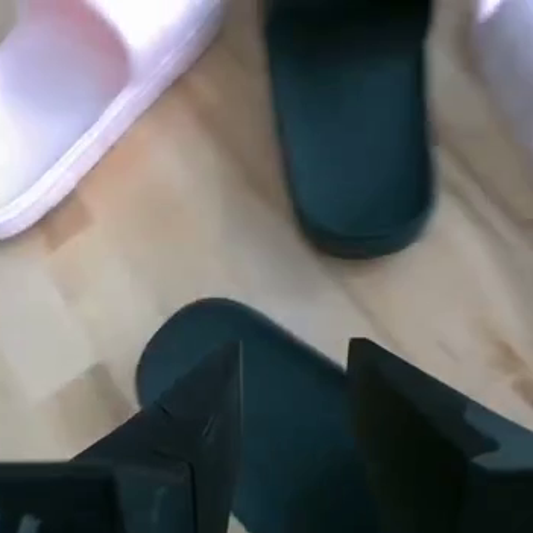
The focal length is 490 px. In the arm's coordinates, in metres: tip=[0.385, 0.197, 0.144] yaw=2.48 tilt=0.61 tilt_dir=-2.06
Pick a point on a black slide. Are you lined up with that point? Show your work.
Black slide: pixel (343, 43)
Spot straight below the gripper: (308, 375)
Gap right in the image ~ 0.024 m
Gap up in the image ~ 0.179 m
Image right, in the arm's axes = (cos(yaw), sin(yaw)) = (cos(2.48), sin(2.48)) = (-0.789, 0.614)
Image up, in the arm's axes = (-sin(yaw), cos(yaw)) = (-0.614, -0.789)
Move = gap right * image right + gap up * image up = 0.024 * (-0.789, 0.614) + 0.179 * (-0.614, -0.789) = (-0.129, -0.126) m
New position = tip + move = (0.385, 0.197) + (-0.129, -0.126) = (0.256, 0.071) m
Distance to move = sqrt((-0.129)**2 + (-0.126)**2) = 0.180 m
Lined up (within 0.02 m)? 0.180 >= 0.02, so no
